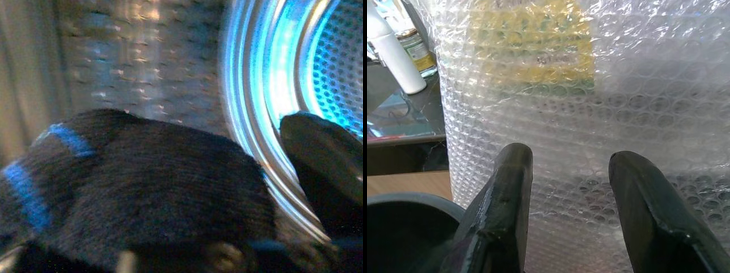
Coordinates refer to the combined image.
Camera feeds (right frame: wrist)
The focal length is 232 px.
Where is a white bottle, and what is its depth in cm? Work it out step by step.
Pixel: (393, 57)
Endpoints: (379, 56), (399, 42)
Span in pixels = sqrt((399 - 379)**2 + (56 - 42)**2) = 24 px
Physical span ~ 5.8 cm
Distance from the camera = focal length * physical span / span in pixels = 232 * 5.8 / 24 = 56.1 cm
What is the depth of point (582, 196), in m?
0.163
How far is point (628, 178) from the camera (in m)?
0.080
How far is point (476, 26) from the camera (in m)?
0.124
